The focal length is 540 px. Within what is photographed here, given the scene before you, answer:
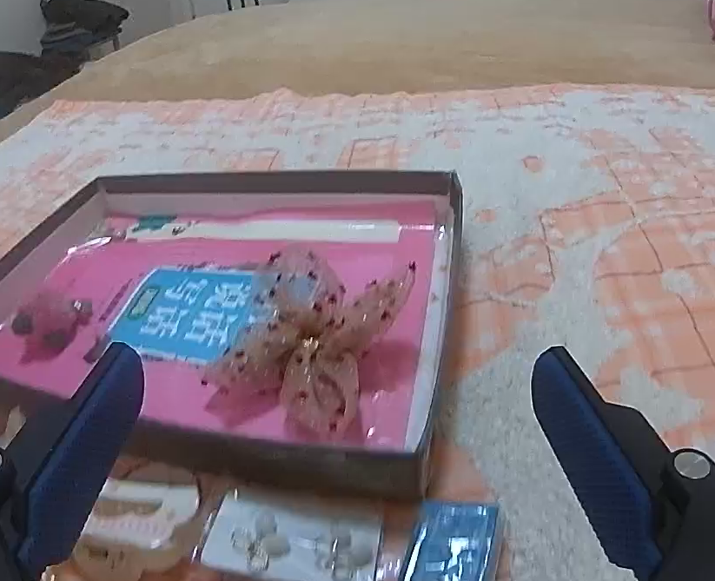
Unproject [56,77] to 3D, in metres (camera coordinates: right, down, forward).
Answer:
(-1.033, -0.694, 1.503)

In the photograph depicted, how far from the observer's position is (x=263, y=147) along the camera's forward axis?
510 millimetres

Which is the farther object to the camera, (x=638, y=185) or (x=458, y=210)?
(x=638, y=185)

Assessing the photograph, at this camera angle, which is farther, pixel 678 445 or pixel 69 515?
pixel 678 445

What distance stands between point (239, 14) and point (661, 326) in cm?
158.9

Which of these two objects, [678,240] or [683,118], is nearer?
[678,240]

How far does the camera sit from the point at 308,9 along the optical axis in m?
1.35

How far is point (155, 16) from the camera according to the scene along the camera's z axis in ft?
9.34

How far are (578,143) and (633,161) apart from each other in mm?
59

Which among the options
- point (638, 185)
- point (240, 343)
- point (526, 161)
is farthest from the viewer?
point (526, 161)

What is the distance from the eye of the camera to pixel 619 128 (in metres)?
0.47

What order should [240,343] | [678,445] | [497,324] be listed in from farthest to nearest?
[497,324]
[240,343]
[678,445]

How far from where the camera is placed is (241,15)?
4.808ft

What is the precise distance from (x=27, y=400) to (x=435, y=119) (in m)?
0.44

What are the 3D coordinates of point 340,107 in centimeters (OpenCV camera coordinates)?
(-1.9, -20.0, 56.2)

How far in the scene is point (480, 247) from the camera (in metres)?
0.33

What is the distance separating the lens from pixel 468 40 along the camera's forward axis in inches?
33.12

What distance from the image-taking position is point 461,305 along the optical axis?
295 mm

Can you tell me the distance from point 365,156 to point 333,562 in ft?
1.15

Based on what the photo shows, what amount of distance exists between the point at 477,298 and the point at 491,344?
38mm

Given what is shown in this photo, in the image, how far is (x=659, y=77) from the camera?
1.994 feet

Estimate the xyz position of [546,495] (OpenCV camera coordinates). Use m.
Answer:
(0.074, 0.084, 0.193)

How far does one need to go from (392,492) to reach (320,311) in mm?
98
